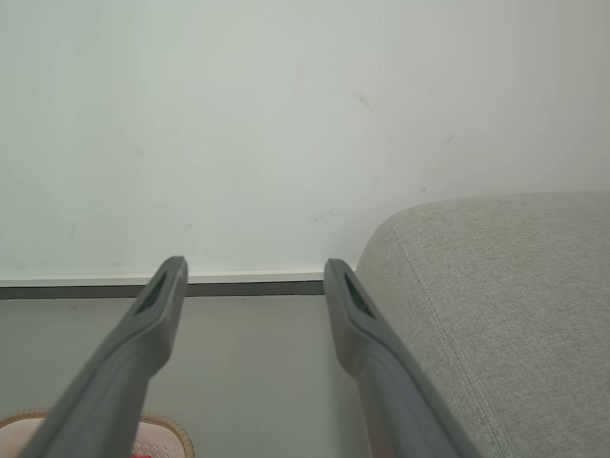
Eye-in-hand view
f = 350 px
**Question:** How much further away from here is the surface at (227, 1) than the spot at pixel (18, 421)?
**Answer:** It's 16.2 centimeters farther away.

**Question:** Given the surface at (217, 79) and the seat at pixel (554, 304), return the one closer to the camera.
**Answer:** Should be the seat at pixel (554, 304).

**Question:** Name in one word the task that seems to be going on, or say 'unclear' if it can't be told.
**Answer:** Unclear

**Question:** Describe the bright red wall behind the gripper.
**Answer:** The wall behind the gripper is not red; it is a pale, whitish colour with a few faint marks.

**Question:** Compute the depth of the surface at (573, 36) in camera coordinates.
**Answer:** Around 59.4 centimeters.

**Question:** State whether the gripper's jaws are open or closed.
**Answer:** The gripper's jaws are open.

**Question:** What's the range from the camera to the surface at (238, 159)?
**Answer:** The surface at (238, 159) sits about 67.2 centimeters away.

